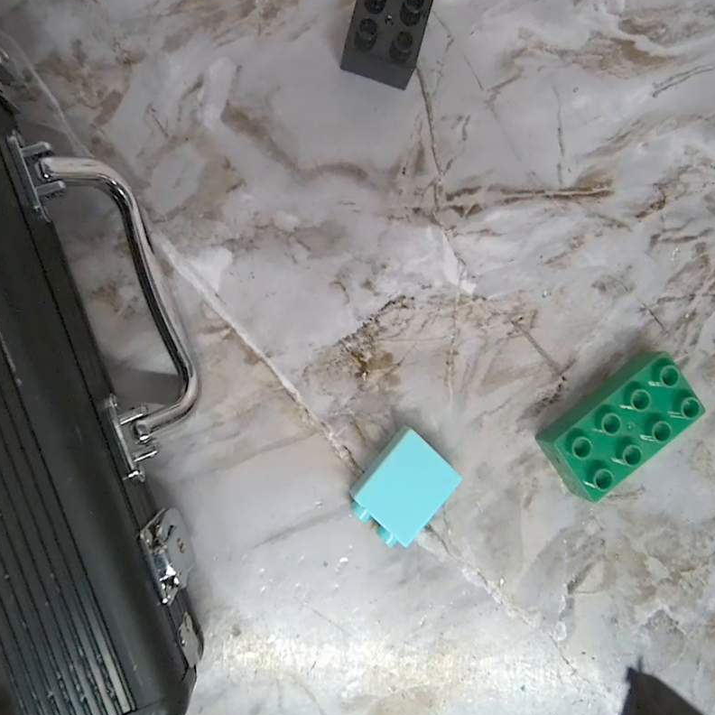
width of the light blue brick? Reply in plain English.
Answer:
Approximately 34 mm.
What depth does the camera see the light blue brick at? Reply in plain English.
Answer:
265 mm, roughly.
